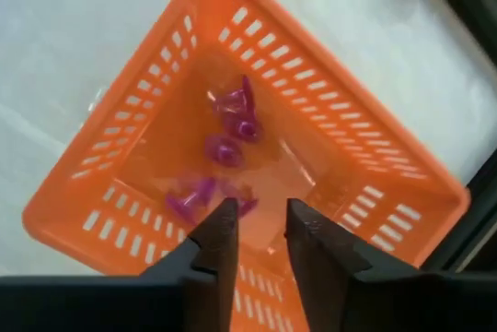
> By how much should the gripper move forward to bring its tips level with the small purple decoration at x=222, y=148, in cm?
5.9
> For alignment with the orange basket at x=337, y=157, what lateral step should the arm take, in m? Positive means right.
+0.047
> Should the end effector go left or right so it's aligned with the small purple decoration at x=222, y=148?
left
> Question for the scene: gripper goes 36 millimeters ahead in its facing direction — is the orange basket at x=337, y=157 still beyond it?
yes
